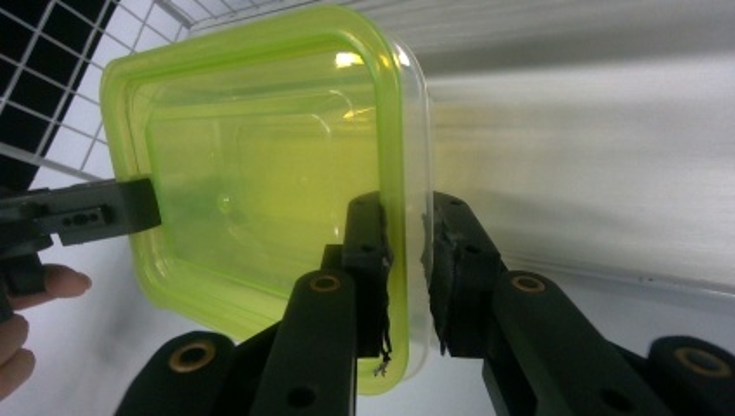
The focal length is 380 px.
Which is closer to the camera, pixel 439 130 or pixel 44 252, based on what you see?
pixel 439 130

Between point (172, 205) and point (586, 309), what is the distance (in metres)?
0.181

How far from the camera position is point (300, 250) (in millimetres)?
155

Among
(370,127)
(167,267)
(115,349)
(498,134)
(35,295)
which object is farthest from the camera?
(115,349)

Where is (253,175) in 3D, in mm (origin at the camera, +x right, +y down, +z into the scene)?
(-49, -14, 163)

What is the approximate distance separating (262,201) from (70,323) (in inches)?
9.81

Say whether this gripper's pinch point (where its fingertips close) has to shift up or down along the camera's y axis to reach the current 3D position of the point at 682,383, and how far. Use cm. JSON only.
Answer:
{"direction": "down", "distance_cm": 1.8}

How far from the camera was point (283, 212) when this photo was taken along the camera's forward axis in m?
0.157

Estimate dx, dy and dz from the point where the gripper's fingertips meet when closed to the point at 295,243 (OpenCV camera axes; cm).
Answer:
(-3.8, 0.8, 4.3)

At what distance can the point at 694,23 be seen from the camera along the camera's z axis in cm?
13.2

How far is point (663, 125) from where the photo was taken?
0.417 ft

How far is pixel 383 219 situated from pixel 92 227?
142 mm

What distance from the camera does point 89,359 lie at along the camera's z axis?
268 millimetres

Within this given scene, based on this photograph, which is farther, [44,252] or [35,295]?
[44,252]

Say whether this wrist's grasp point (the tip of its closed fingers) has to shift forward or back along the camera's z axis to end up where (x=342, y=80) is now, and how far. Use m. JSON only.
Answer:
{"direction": "forward", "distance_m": 0.023}

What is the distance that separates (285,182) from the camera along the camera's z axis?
155 millimetres

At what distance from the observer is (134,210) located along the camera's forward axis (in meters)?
0.170

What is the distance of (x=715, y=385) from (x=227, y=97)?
17.3 centimetres

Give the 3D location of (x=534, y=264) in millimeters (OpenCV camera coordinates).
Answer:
(64, 22, 143)

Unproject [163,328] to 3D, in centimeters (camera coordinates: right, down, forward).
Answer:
(-13.0, 7.7, 23.9)

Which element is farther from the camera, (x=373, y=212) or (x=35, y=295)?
(x=35, y=295)

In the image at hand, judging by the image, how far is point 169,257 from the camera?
181mm

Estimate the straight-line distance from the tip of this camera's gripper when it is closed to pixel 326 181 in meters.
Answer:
0.041

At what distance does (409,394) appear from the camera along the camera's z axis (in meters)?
0.153

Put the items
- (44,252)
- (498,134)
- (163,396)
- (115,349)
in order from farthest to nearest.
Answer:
(44,252), (115,349), (498,134), (163,396)

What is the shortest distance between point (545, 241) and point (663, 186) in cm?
4.0
